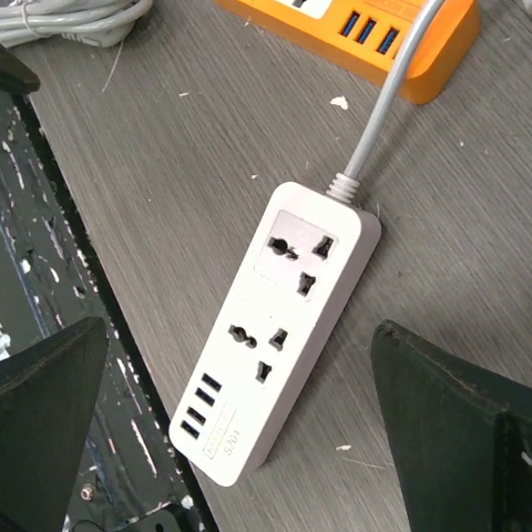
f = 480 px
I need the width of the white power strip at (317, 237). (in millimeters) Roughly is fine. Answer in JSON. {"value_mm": 54}
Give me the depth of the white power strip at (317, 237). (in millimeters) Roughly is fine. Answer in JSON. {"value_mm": 221}
